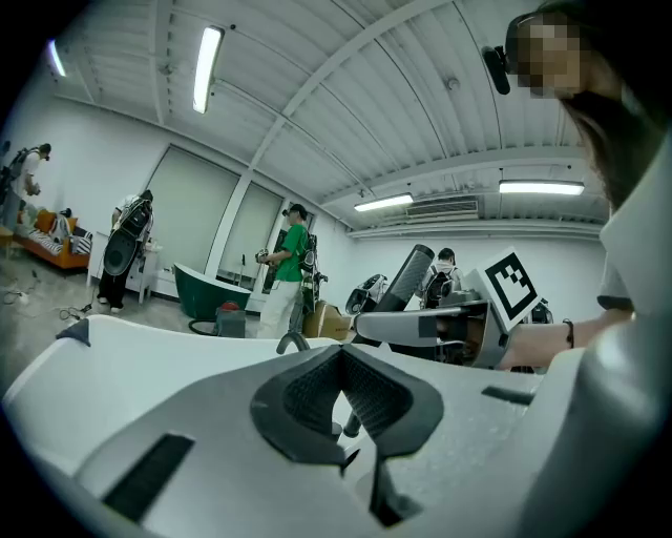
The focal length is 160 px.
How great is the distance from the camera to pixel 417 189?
2.432 m

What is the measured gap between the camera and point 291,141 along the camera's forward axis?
6.625ft

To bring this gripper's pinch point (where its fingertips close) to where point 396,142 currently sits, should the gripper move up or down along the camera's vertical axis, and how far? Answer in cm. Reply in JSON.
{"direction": "up", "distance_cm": 169.3}

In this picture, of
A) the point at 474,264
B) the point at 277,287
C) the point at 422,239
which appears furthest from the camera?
the point at 422,239

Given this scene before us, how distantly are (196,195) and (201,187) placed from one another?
7.04 inches

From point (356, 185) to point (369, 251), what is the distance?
6.260 feet

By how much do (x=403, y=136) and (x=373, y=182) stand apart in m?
0.999

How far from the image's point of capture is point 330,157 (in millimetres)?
2245

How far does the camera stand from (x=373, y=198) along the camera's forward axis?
3.015 metres

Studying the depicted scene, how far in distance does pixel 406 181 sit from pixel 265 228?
282.4cm

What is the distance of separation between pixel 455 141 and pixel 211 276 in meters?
4.182

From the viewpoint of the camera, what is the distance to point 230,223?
2.571 metres

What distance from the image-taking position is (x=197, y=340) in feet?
1.892

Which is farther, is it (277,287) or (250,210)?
(250,210)

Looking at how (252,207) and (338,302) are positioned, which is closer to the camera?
(252,207)

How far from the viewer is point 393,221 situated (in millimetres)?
3566

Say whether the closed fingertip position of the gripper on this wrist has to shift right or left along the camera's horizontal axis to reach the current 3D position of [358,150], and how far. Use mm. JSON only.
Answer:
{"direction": "right", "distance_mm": 299}

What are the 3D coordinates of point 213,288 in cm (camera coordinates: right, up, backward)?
(-175.2, -29.1, -190.3)

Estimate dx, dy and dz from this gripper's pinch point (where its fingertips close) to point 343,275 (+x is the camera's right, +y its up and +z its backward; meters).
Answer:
(0.172, -0.172, -4.381)

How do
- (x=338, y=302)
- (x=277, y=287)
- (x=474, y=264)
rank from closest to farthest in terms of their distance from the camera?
(x=277, y=287) → (x=474, y=264) → (x=338, y=302)

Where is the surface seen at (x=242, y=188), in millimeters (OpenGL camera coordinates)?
(-1862, 1550, -2632)

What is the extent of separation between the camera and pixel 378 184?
2422 mm

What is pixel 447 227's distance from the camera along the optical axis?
2.600 metres

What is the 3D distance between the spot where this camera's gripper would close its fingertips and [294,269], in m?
1.549

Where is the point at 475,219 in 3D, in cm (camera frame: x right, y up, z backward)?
(249.5, 88.8, -227.9)

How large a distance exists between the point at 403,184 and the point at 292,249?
2196mm
